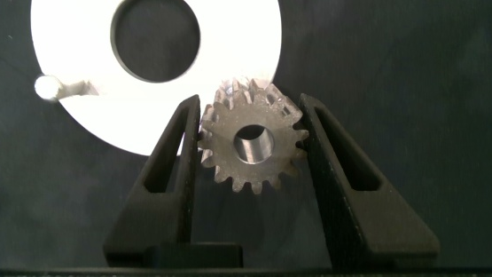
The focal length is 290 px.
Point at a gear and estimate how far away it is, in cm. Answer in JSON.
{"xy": [229, 143], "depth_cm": 10.6}
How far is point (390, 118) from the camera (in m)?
0.171
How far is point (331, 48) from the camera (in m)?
0.162
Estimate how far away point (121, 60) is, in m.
0.167
